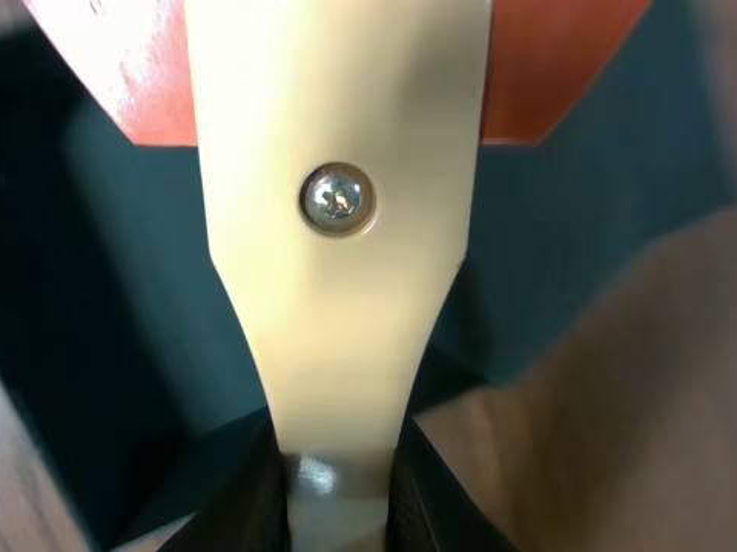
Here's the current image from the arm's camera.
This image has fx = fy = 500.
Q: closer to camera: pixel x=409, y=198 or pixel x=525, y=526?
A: pixel x=409, y=198
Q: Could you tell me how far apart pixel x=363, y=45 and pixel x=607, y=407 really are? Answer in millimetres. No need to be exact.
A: about 351 millimetres
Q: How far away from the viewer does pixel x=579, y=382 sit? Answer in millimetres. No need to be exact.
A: about 336 millimetres
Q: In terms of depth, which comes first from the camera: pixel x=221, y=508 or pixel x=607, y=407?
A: pixel x=221, y=508
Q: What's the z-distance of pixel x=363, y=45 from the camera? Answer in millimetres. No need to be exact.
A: about 54 millimetres
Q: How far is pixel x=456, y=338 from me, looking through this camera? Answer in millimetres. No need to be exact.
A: about 306 millimetres
